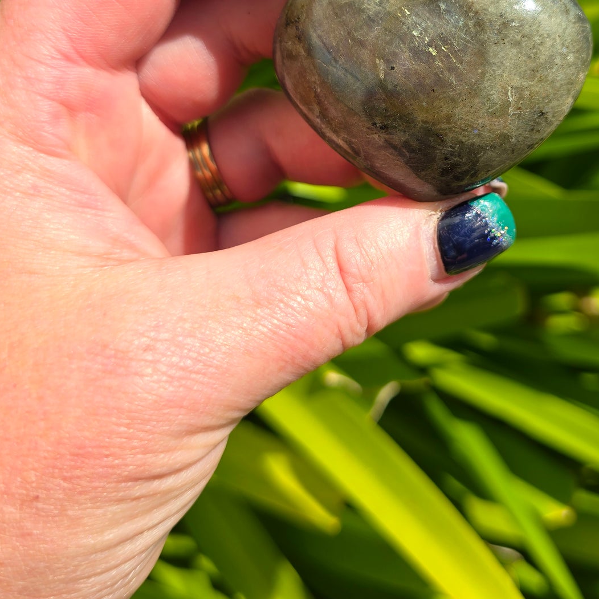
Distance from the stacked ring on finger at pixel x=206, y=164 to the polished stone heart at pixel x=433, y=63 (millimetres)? 67 millimetres
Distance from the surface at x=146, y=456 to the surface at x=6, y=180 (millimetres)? 47 millimetres
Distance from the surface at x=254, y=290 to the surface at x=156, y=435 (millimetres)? 25 millimetres
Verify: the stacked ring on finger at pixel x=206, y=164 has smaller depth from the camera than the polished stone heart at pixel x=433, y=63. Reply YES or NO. NO
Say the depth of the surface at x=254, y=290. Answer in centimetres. 13.9 centimetres
